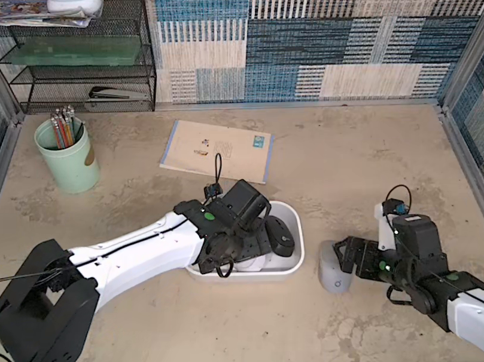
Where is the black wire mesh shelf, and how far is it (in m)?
(99, 68), 1.163 m
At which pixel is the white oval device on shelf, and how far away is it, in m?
(88, 0), 0.895 m
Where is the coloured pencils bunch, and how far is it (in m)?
(66, 129), 0.975 m
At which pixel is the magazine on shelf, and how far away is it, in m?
(26, 12), 0.934 m
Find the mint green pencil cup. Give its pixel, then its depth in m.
(75, 169), 1.008 m
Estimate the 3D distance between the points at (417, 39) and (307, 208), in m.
0.504
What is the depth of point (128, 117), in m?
1.213
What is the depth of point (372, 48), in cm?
113.9
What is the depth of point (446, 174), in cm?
109.4
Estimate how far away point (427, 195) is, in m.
1.047
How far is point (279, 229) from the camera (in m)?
0.954
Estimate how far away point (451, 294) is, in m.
0.610
